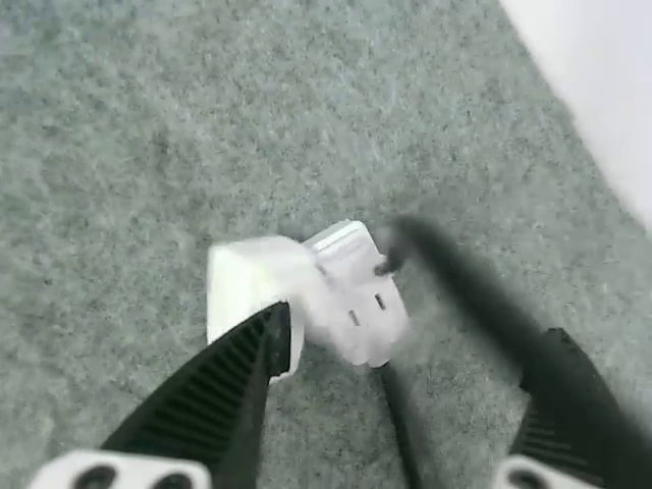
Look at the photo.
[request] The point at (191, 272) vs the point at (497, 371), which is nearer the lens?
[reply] point at (191, 272)
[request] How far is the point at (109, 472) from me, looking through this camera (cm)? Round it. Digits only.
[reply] 7
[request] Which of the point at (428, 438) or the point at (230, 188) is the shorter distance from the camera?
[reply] point at (230, 188)
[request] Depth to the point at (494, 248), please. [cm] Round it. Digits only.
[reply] 23
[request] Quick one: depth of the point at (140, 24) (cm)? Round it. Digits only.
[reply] 16
